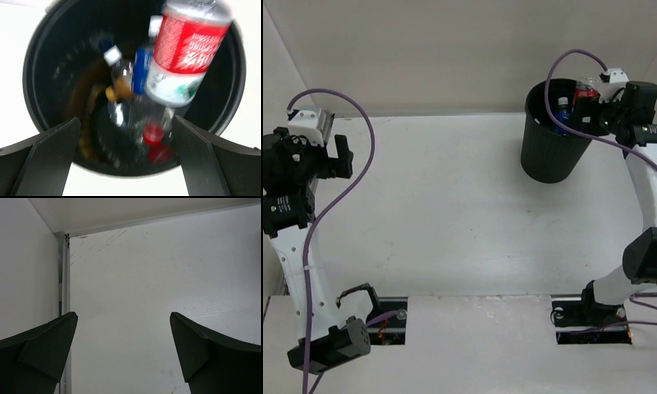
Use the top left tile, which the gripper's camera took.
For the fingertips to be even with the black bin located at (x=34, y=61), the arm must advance 6.2 centimetres.
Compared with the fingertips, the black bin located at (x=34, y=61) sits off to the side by 9.9 centimetres left.
